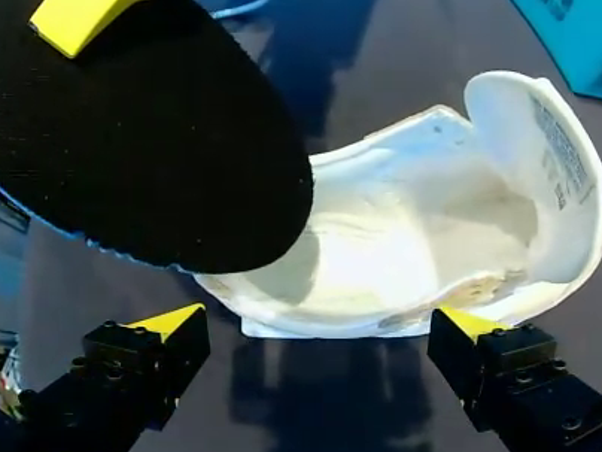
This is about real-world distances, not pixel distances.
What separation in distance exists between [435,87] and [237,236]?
262 millimetres

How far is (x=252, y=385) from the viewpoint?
0.197 meters

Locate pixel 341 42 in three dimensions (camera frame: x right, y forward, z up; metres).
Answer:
(0.042, 0.289, 0.193)

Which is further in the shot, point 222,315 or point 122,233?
point 222,315

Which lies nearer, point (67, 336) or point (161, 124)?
point (161, 124)

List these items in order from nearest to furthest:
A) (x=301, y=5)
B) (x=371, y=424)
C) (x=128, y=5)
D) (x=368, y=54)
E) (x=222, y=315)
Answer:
1. (x=128, y=5)
2. (x=371, y=424)
3. (x=222, y=315)
4. (x=368, y=54)
5. (x=301, y=5)

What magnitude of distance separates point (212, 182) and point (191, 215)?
0.011m

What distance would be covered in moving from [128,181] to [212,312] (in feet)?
0.545

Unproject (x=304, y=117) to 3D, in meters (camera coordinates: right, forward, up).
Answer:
(0.003, 0.260, 0.094)

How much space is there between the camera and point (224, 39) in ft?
0.279

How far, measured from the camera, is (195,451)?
0.596 ft

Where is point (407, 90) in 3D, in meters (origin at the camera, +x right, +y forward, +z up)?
(0.099, 0.260, 0.125)

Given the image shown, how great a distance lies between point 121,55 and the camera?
0.218 feet

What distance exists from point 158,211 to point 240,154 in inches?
1.14

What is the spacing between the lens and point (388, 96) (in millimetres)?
260

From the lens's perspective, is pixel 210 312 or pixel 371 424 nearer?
pixel 371 424

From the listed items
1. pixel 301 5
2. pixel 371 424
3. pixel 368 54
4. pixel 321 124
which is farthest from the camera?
pixel 301 5

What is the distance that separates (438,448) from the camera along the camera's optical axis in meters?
0.166

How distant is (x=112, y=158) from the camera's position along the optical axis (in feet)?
0.215

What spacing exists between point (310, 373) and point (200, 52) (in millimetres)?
194

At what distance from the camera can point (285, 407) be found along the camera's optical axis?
0.622 feet

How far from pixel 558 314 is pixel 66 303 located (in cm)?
42.5

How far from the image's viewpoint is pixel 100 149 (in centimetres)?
6.4
